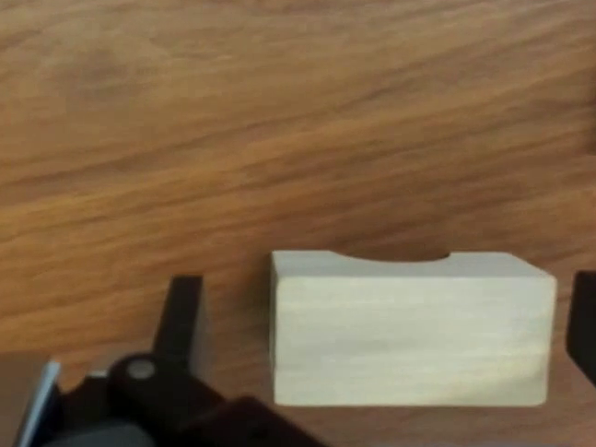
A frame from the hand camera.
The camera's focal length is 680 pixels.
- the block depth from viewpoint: 6 inches.
